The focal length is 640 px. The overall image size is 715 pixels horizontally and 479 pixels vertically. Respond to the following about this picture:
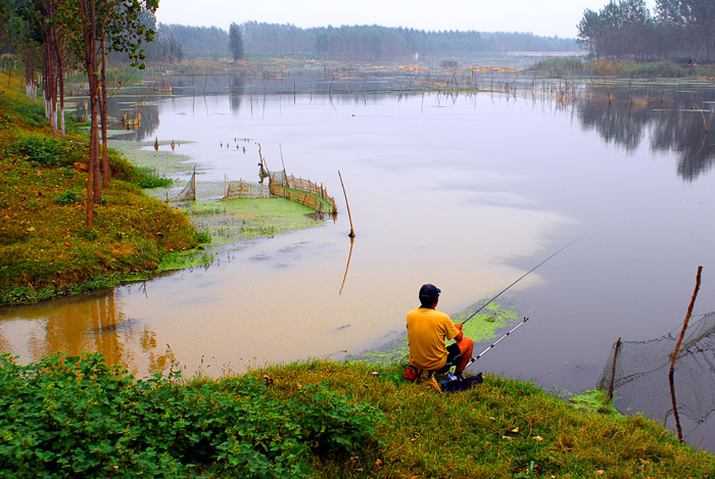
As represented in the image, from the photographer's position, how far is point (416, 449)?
532 cm

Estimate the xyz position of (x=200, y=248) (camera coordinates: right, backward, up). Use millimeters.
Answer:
(-3275, -13273, -192)

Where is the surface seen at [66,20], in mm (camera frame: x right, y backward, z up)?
(-6727, -14711, 5060)

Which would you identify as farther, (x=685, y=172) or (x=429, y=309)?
(x=685, y=172)

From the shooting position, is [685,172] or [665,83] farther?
[665,83]

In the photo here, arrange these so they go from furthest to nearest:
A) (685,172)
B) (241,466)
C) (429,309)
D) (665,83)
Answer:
(665,83) → (685,172) → (429,309) → (241,466)

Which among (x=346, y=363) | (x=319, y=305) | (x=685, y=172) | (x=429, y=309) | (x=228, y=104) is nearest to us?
(x=429, y=309)

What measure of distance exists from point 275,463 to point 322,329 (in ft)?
17.4

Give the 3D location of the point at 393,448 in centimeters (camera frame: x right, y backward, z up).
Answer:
(30, -530, -175)

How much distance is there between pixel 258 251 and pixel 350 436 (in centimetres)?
887

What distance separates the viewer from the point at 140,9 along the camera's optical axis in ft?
43.2

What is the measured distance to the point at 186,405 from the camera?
503 centimetres

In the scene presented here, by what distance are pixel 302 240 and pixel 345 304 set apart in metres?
3.95

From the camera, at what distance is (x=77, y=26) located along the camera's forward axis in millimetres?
14531

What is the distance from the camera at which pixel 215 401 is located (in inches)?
201

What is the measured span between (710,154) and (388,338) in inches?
893

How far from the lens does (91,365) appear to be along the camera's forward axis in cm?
536

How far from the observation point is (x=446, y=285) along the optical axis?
38.3 ft

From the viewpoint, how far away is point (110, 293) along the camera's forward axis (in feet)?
35.7

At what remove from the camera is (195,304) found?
10.7 m

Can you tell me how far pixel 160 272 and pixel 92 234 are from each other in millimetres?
1411

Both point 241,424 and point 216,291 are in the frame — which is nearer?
point 241,424

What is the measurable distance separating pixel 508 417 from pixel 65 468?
3.91 metres
